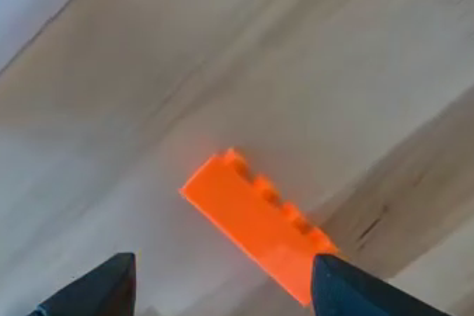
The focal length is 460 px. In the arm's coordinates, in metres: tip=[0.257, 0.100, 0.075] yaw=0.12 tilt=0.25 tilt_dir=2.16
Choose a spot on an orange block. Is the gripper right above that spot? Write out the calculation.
Orange block: pixel (260, 226)
Where the gripper would land: (236, 229)
Gap right in the image ≈ 0.009 m
Gap up in the image ≈ 0.001 m
Image right, in the arm's axes = (cos(yaw), sin(yaw)) = (cos(0.12), sin(0.12)) = (0.993, 0.120)
Image up, in the arm's axes = (-sin(yaw), cos(yaw)) = (-0.120, 0.993)
Move = gap right × image right + gap up × image up = 0.009 × (0.993, 0.120) + 0.001 × (-0.120, 0.993) = (0.009, 0.002) m
Target = tip + move = (0.257, 0.100) + (0.009, 0.002) = (0.266, 0.102) m
Length of the move = √(0.009² + 0.002²) = 0.009 m
Lined up (within 0.02 m)? 0.009 < 0.02, so yes
